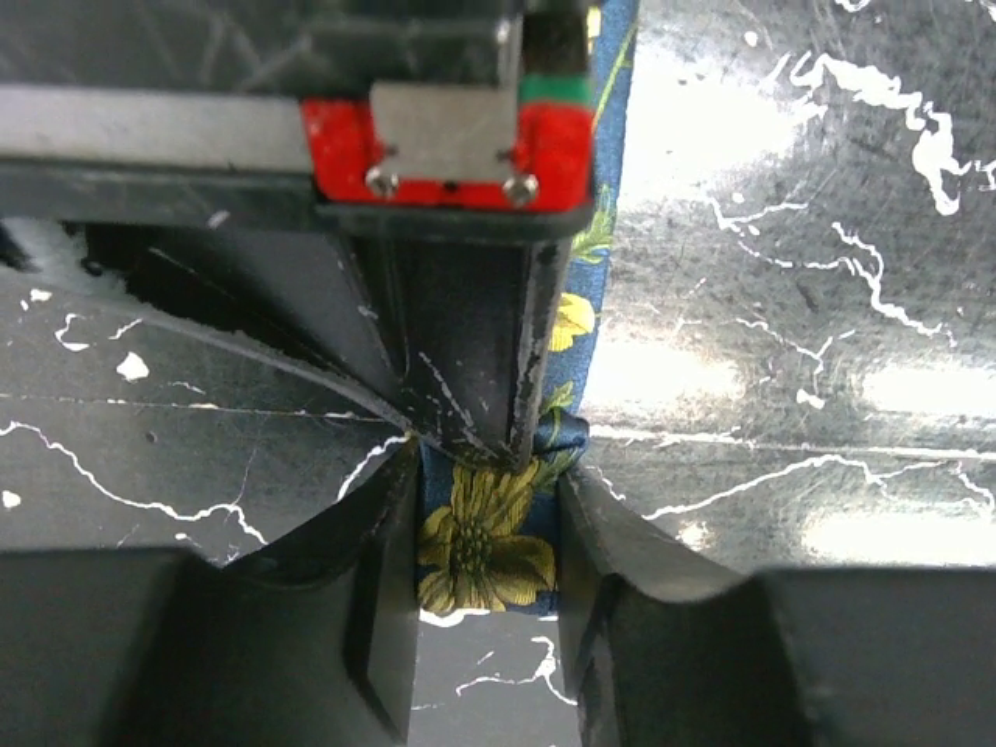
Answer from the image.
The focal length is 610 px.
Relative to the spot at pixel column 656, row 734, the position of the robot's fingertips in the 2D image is higher.
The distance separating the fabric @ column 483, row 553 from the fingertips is 0.029 m.
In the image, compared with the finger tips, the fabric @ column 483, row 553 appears lower.
